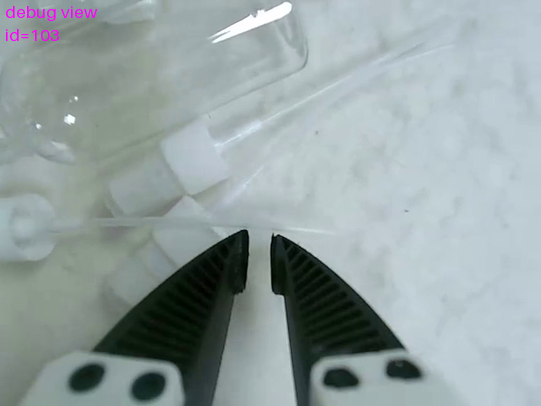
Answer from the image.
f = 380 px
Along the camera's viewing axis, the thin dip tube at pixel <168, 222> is 5.4 inches out.
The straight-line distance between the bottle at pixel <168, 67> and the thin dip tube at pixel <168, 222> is 2.5 inches.
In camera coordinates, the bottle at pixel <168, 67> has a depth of 6.0 inches.
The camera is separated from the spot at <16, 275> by 5.8 inches.
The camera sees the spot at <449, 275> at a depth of 5.6 inches.
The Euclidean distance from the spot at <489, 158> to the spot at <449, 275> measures 1.9 inches.
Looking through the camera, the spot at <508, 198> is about 5.7 inches away.
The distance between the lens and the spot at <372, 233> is 5.7 inches.
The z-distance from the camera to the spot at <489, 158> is 5.8 inches.
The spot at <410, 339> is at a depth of 5.5 inches.
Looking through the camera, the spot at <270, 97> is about 5.9 inches away.
